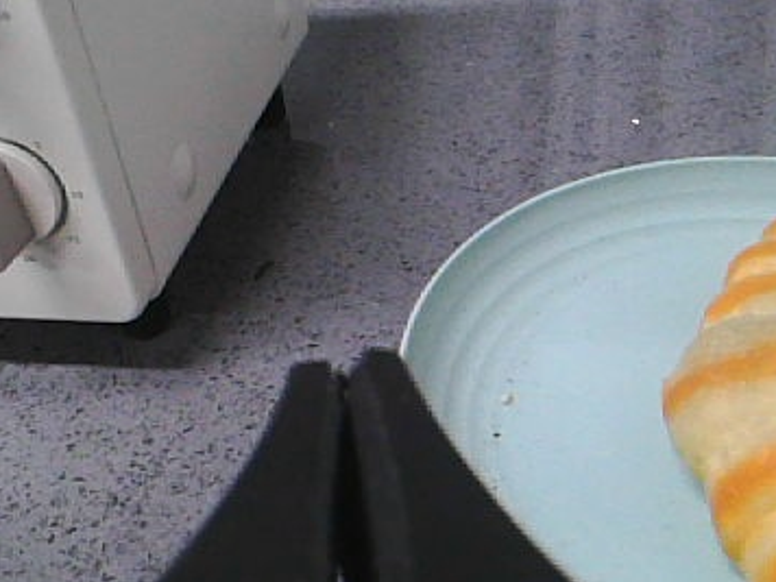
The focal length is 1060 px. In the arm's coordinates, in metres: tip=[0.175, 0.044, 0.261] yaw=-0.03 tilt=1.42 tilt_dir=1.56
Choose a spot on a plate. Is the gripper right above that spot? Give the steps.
Plate: at (546, 336)
Going straight down, the gripper lands: below the picture
Gap right in the picture ≈ 0.040 m
Gap up in the picture ≈ 0.180 m
Picture right, in the arm's axes = (cos(yaw), sin(yaw)) = (cos(-0.03), sin(-0.03)) = (1.000, -0.030)
Picture up, in the arm's axes = (-sin(yaw), cos(yaw)) = (0.030, 1.000)
Move = gap right × picture right + gap up × picture up = 0.040 × (1.000, -0.030) + 0.180 × (0.030, 1.000) = (0.045, 0.179) m
New position = tip + move = (0.175, 0.044) + (0.045, 0.179) = (0.220, 0.223) m
Distance to move = √(0.045² + 0.179²) = 0.185 m
Lined up (within 0.02 m)? 0.185 ≥ 0.02, so no
